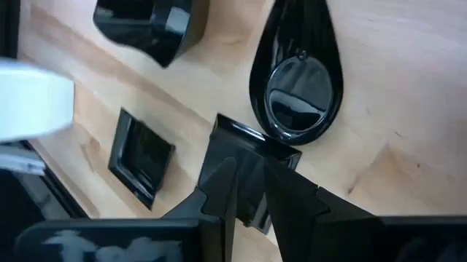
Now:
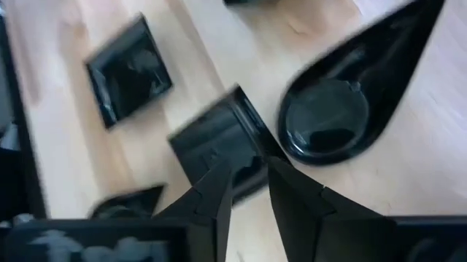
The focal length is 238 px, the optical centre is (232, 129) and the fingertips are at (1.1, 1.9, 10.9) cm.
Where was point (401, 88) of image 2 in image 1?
[330, 32]
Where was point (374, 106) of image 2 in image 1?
[325, 61]
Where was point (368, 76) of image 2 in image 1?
[306, 40]
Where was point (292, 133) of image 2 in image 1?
[278, 124]
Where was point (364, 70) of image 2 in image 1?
[301, 37]
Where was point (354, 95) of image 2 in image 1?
[306, 63]
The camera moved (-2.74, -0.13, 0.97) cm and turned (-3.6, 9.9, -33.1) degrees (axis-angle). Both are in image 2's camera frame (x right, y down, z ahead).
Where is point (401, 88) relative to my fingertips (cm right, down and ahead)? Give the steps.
Same point in image 1: (330, 32)
Lens distortion: small
Without the rotation = (330, 32) rotated by (3.6, -9.9, 33.1) degrees = (326, 78)
Parallax in x = 326 − 401 = -75 px
Pixels from centre = 326 − 232 = 94 px
Depth = (focal length × move right − pixels from centre × move ahead) / parallax = (238 × (-2.74) − 94 × 0.97) / (-75) = (-652.12 − 91.18) / (-75) = -743.3 / (-75) = 9.9 cm
Right of the camera ≈ 7.2 cm
Down from the camera ≈ -1.7 cm
Offset = (right, down, depth) − fingertips = (7.2, -1.7, 9.9) − (1.1, 1.9, 10.9) = (6.1, -3.6, -1.0) cm
Between the fingers? no
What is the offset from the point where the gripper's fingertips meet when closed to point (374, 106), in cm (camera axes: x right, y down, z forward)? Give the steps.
Same point in image 1: (325, 61)
Lens distortion: small
Without the rotation = (325, 61) rotated by (3.6, -9.9, 33.1) degrees = (308, 98)
Parallax in x = 308 − 374 = -66 px
Pixels from centre = 308 − 232 = 76 px
Depth = (focal length × move right − pixels from centre × move ahead) / parallax = (238 × (-2.74) − 76 × 0.97) / (-66) = (-652.12 − 73.72) / (-66) = -725.84 / (-66) = 11.0 cm
Right of the camera ≈ 6.7 cm
Down from the camera ≈ -1.0 cm
Offset = (right, down, depth) − fingertips = (6.7, -1.0, 11.0) − (1.1, 1.9, 10.9) = (5.6, -2.9, 0.1) cm
Between the fingers? no
